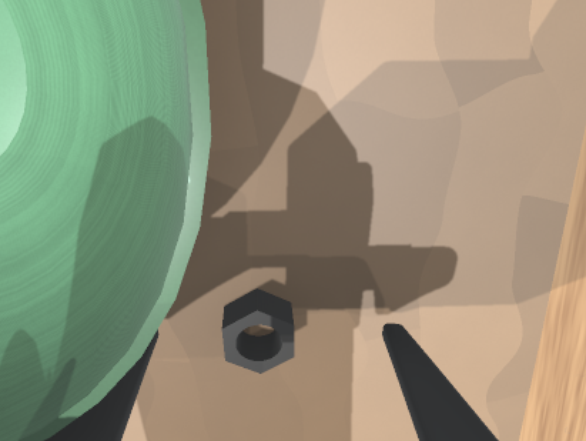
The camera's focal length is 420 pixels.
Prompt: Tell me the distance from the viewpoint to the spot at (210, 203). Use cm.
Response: The spot at (210, 203) sits about 14.2 centimeters away.

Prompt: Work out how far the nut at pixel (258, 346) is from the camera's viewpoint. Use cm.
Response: Its depth is about 16.3 centimeters.

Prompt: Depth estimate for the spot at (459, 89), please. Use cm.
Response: About 13.2 centimeters from the camera.

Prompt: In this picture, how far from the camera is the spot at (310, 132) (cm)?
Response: Looks like 13.4 centimeters.

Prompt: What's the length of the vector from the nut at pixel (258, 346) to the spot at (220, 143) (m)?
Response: Straight line: 0.080 meters.

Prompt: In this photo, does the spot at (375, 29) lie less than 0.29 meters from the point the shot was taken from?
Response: yes

